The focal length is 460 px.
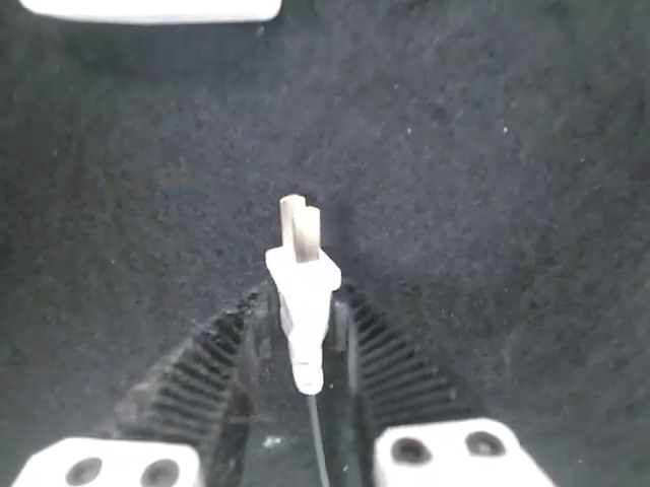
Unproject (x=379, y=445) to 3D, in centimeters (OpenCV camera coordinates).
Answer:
(1.0, 3.4, 7.5)

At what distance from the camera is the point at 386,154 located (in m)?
0.116

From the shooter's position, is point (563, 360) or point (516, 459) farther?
point (563, 360)

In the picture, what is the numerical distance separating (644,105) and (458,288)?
0.213 feet

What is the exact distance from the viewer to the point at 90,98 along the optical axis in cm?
11.0

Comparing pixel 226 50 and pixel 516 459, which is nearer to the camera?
pixel 516 459

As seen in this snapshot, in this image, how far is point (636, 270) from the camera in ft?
0.424

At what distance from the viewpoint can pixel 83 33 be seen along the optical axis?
0.346ft

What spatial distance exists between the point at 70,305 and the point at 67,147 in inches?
1.73

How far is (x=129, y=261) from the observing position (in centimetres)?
12.4

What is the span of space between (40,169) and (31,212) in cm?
1.2

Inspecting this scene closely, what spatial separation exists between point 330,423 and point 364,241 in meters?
0.060

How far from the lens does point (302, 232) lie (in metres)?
0.102

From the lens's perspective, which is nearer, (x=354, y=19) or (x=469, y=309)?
(x=354, y=19)

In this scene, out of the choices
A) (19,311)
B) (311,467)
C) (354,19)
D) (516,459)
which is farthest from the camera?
(311,467)

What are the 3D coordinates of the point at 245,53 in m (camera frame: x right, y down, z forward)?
(-0.017, -0.043, 0.108)

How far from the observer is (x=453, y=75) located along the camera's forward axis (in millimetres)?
111

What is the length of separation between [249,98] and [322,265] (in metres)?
0.044

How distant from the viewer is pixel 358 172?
0.118 meters

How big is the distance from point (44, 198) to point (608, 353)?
16.4 cm

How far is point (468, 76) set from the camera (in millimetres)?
111

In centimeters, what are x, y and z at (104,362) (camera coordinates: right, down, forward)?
(-6.2, 3.7, 13.4)

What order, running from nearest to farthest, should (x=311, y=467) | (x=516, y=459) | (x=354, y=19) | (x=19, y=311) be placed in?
(x=516, y=459) < (x=354, y=19) < (x=19, y=311) < (x=311, y=467)
